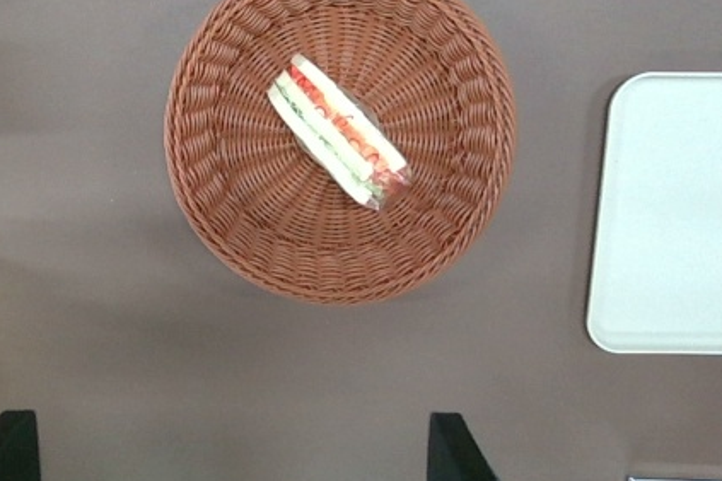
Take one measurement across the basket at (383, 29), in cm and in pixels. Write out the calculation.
Physical size ≈ 29.1 cm
Opposite edges: (166, 129), (514, 129)
Size in the image = 514 − 166 = 348 px
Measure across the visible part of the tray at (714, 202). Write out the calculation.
Physical size ≈ 26.6 cm
Opposite edges: (708, 74), (708, 352)
Size in the image = 352 − 74 = 278 px
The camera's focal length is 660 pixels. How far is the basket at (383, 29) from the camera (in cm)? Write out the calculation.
Depth = focal length × physical size / size in the image = 660 × 29.1 / 348 = 55.2 cm
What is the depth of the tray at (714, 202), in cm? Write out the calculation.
Depth = focal length × physical size / size in the image = 660 × 26.6 / 278 = 63.2 cm
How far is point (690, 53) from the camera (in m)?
0.583
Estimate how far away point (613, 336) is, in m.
0.638
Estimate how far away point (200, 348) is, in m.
0.661
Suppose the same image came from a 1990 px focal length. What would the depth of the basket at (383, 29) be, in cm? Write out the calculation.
Depth = focal length × physical size / size in the image = 1990 × 29.1 / 348 = 166.4 cm
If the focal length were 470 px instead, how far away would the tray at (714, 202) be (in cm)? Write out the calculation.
Depth = focal length × physical size / size in the image = 470 × 26.6 / 278 = 45.0 cm
